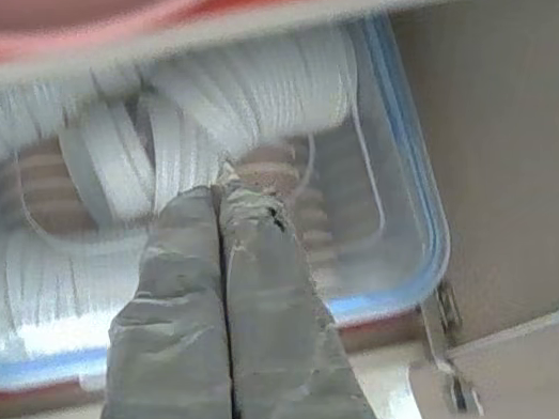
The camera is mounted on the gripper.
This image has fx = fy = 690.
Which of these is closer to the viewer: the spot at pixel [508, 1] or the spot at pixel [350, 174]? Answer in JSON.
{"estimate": "spot at pixel [508, 1]"}
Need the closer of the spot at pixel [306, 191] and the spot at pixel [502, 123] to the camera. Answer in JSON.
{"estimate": "spot at pixel [502, 123]"}
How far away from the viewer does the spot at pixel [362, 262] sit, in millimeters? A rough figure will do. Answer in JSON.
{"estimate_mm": 407}
